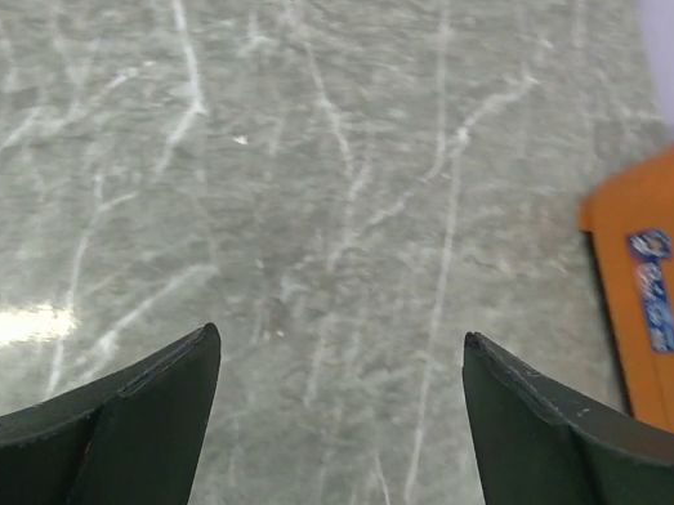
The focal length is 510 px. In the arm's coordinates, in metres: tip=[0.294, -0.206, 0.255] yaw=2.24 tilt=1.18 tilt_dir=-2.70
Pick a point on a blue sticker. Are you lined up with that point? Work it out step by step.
Blue sticker: at (656, 291)
Going straight down, the gripper lands at: (191, 376)
Gap right in the image ≈ 0.414 m
Gap up in the image ≈ 0.092 m
Image right, in the arm's axes = (cos(yaw), sin(yaw)) = (cos(2.24), sin(2.24)) = (-0.620, 0.784)
Image up, in the arm's axes = (-sin(yaw), cos(yaw)) = (-0.784, -0.620)
Move = gap right * image right + gap up * image up = 0.414 * (-0.620, 0.784) + 0.092 * (-0.784, -0.620) = (-0.329, 0.268) m
New position = tip + move = (0.294, -0.206) + (-0.329, 0.268) = (-0.035, 0.062) m
Distance to move = sqrt((-0.329)^2 + 0.268^2) = 0.424 m
Lined up (within 0.02 m)? 0.424 >= 0.02, so no
